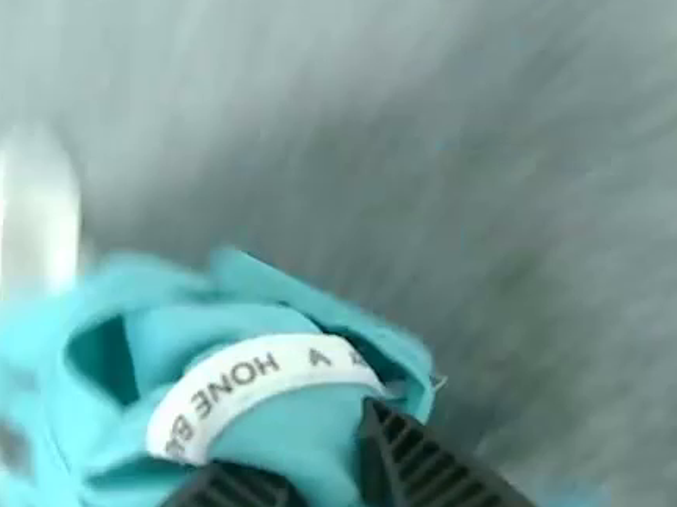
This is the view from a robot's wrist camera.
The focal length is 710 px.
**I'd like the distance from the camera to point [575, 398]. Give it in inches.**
about 10.6 inches

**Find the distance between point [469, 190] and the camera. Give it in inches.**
about 11.2 inches

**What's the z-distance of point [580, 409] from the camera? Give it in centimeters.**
about 26.8 centimeters

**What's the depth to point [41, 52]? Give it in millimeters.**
about 331 millimeters

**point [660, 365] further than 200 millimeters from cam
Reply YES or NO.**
YES

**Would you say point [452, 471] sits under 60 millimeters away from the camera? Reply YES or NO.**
NO

